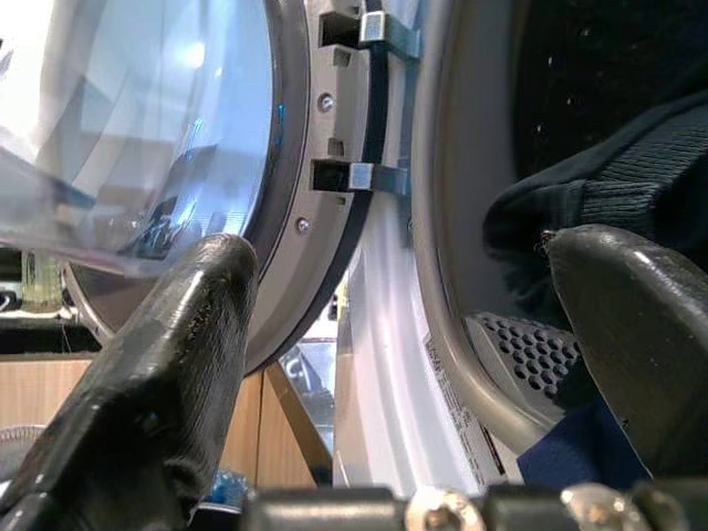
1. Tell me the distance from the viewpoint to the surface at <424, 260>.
25.6 centimeters
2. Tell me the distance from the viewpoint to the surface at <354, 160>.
26.5 centimeters
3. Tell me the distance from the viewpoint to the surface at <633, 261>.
7.5 centimeters
